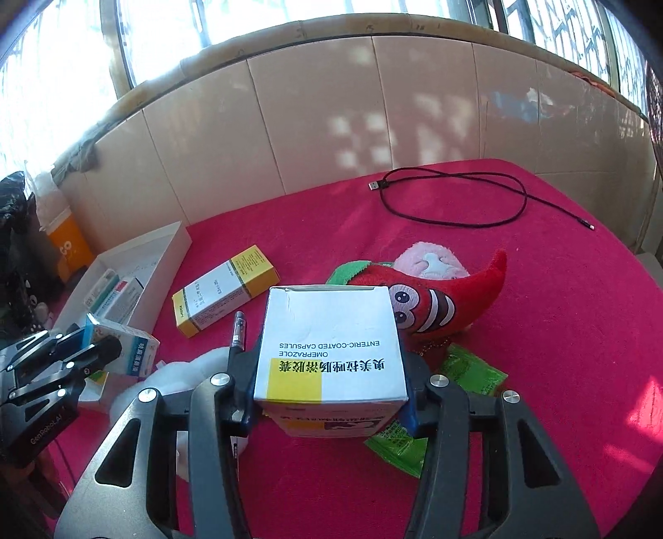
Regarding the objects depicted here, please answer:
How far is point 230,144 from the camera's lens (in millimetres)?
360

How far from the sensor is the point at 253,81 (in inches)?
11.85

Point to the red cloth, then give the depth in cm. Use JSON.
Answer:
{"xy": [538, 331], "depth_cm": 14.9}

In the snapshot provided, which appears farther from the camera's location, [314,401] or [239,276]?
[239,276]

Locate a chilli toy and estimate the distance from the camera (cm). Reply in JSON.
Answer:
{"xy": [431, 298], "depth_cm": 12.0}

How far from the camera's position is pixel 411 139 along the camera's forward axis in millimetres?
391

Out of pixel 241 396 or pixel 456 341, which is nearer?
pixel 241 396

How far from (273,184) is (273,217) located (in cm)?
8.1

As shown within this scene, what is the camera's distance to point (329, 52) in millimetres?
286

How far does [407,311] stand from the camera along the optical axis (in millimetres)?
118

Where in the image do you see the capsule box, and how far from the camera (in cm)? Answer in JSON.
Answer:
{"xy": [332, 344], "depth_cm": 8.8}

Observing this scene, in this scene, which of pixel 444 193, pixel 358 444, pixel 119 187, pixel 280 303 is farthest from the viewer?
pixel 119 187

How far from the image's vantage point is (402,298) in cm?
11.9

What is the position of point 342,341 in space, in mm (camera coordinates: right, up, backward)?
(5, -25, -89)

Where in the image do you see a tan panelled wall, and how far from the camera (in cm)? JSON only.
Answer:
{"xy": [332, 112], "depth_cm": 35.1}

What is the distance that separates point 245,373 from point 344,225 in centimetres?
25.5

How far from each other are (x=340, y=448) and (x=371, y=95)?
1.470 feet

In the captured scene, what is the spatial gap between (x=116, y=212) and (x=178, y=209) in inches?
6.34

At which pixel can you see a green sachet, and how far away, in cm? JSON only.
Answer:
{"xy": [472, 372], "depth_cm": 13.8}

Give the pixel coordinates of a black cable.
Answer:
(456, 221)

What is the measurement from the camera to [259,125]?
13.73 inches

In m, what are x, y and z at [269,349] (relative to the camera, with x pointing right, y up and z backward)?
(-0.021, -0.028, -0.087)

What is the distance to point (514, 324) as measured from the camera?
0.530ft
